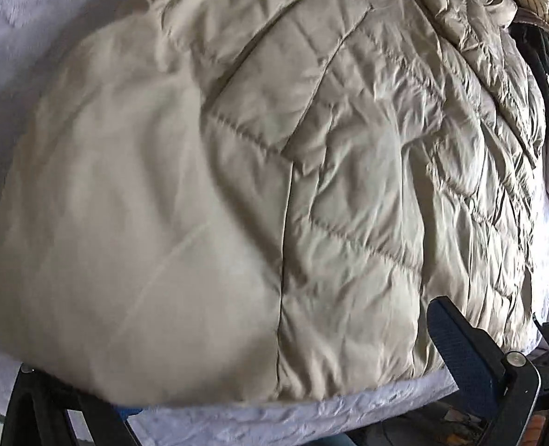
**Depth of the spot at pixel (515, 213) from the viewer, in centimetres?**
Its depth is about 28cm.

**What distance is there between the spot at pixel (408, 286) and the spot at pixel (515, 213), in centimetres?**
Roughly 28cm.

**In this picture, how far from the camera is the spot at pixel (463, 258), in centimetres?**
Close to 18cm.

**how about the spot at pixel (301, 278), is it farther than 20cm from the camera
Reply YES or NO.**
NO.

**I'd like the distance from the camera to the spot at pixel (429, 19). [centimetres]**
It's about 19cm away.

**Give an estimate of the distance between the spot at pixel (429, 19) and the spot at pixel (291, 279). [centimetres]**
That's roughly 27cm.

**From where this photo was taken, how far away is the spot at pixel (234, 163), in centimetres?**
Estimated at 10cm.

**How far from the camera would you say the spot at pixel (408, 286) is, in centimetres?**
Maybe 15cm.

